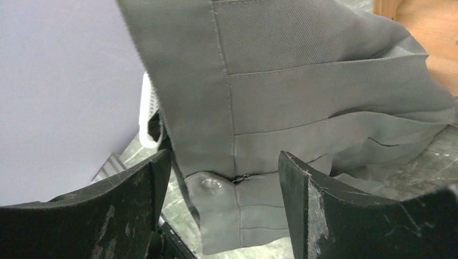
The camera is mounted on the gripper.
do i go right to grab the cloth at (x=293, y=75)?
yep

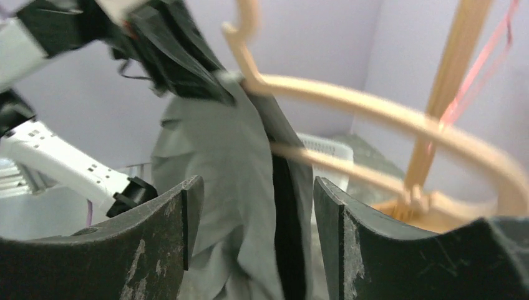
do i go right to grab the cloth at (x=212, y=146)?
nope

